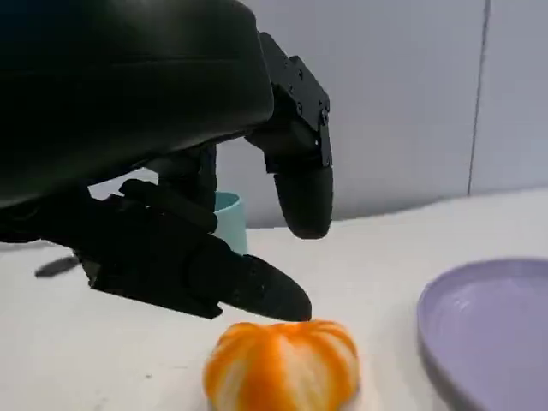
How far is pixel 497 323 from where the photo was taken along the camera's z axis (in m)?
0.260

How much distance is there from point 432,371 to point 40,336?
0.340m

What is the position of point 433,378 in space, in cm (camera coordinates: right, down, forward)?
(10.5, 11.7, 22.5)

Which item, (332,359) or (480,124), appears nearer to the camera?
(332,359)

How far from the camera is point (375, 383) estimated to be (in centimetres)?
22.7

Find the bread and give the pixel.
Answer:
(282, 369)

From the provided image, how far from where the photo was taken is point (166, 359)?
0.883ft

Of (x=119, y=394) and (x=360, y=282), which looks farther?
(x=360, y=282)

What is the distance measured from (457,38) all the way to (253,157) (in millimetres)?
320

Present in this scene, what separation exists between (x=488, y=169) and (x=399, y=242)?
21.9 cm

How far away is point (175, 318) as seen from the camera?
0.318 meters

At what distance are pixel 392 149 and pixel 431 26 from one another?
0.167 metres

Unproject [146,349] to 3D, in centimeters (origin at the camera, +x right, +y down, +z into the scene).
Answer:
(-11.1, 12.1, 28.2)

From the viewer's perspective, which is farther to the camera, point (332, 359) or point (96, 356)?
point (96, 356)

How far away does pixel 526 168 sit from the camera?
1.650ft

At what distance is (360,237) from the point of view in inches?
17.20

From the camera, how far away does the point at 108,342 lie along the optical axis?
0.294 m

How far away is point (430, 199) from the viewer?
1.731ft
